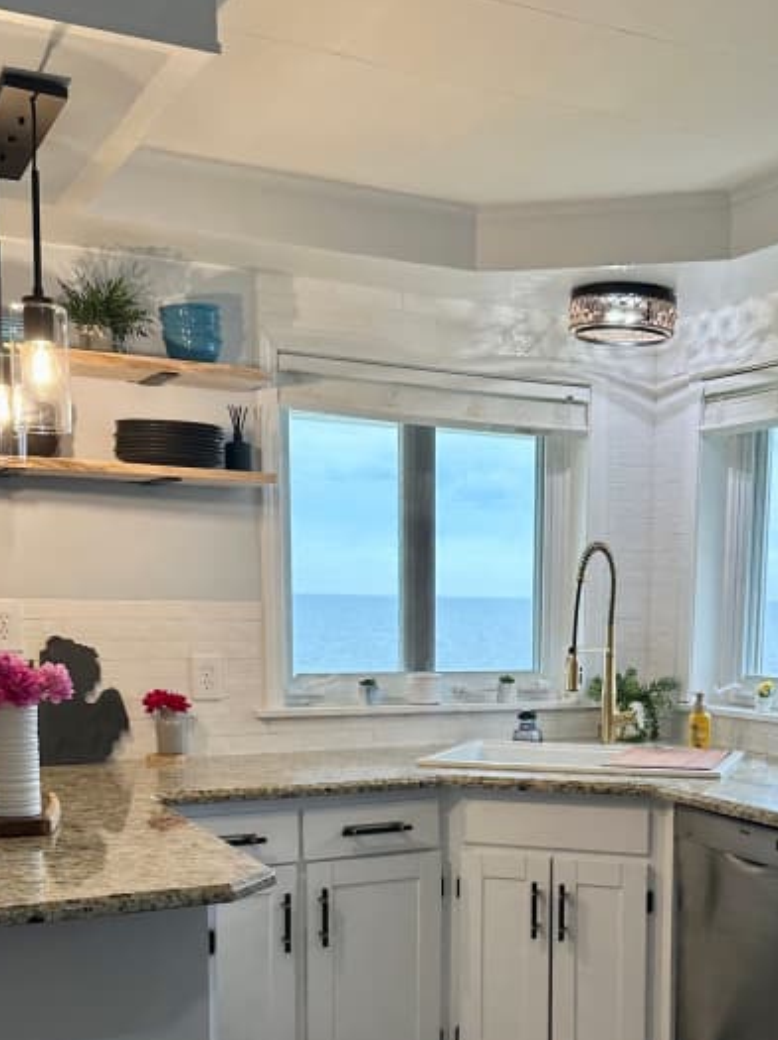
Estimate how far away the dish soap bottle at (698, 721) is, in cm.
407.4
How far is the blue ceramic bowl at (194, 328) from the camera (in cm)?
344.7
